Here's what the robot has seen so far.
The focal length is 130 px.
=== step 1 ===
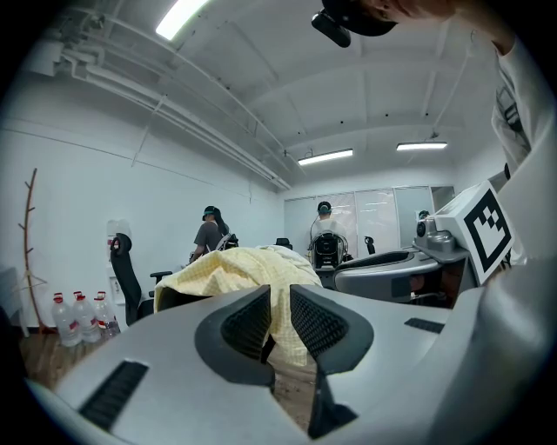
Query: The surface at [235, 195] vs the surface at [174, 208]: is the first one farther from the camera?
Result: yes
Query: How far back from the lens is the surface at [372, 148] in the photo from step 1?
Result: That's 293 centimeters.
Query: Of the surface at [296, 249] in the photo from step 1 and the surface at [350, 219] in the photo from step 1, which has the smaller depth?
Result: The surface at [350, 219] in the photo from step 1, I think.
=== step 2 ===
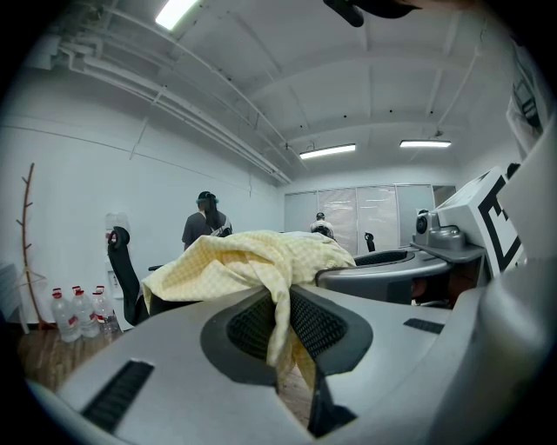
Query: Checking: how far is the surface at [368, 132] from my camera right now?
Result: The surface at [368, 132] sits about 246 centimeters away.
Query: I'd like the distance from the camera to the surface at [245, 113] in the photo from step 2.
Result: Maybe 225 centimeters.
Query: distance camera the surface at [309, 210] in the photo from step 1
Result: The depth is 377 centimeters.
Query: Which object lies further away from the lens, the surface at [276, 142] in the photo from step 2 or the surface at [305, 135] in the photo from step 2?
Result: Looks like the surface at [276, 142] in the photo from step 2.
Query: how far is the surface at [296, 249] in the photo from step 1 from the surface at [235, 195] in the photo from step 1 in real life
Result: I'd say 229 centimeters.
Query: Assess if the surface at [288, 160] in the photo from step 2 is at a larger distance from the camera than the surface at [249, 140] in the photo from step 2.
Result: yes
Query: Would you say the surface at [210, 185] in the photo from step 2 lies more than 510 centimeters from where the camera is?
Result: no
